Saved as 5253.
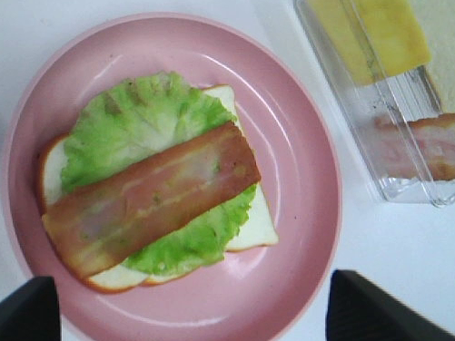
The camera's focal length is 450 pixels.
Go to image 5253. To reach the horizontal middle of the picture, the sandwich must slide right.
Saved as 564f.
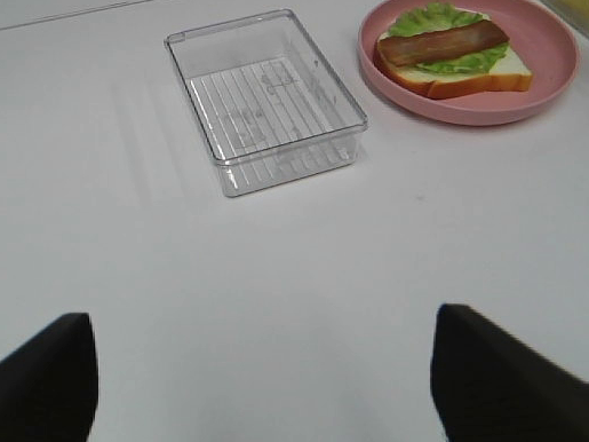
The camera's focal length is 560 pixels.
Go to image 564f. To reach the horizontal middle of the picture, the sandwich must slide left.
